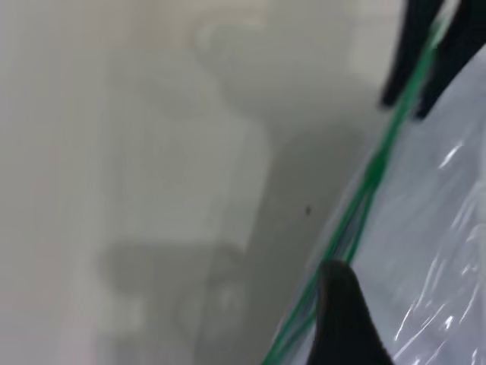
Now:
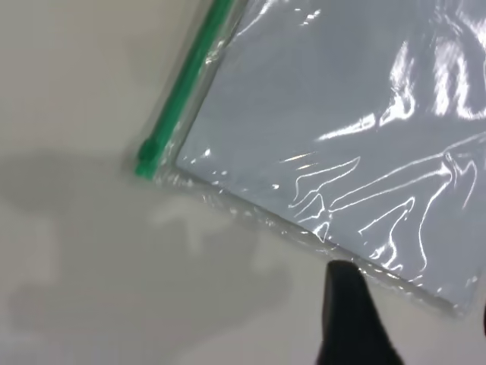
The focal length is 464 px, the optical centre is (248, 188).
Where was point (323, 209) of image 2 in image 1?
out of view
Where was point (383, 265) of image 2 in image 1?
out of view
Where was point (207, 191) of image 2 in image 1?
out of view
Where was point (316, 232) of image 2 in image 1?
out of view
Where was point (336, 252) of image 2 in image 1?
out of view
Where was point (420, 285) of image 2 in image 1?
out of view
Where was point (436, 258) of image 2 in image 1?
out of view
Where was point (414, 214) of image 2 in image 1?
out of view
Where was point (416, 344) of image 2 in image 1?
out of view
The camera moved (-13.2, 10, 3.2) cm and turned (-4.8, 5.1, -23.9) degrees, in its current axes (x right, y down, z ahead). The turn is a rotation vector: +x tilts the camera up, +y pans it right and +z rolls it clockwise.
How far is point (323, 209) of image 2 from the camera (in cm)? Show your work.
In image 1: out of view, so can't triangulate
Depth ≈ 29.4 cm
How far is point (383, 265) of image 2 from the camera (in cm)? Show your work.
In image 1: out of view, so can't triangulate
Depth ≈ 30.9 cm
